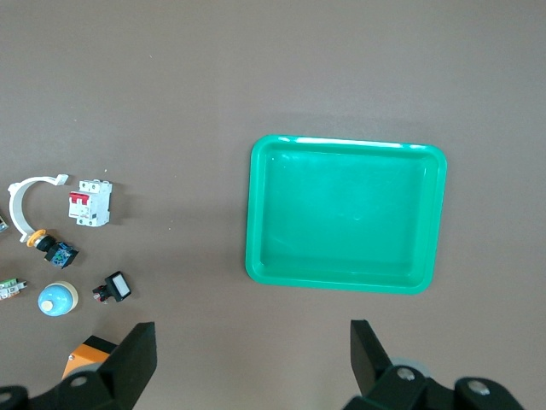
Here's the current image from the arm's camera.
object width the green tray (m): 0.329
camera depth of the green tray (m): 0.596
